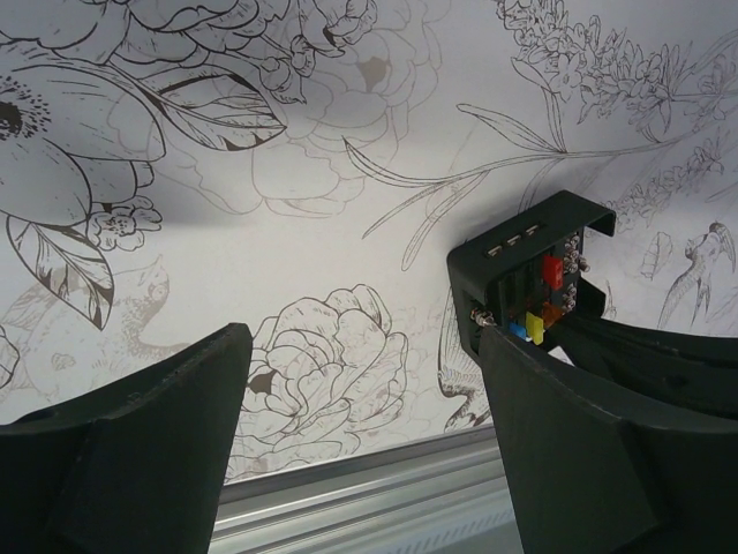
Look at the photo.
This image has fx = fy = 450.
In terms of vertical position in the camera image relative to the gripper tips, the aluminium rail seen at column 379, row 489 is further down.
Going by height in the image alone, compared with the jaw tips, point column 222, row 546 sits lower.
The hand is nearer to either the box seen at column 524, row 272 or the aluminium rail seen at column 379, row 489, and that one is the box.
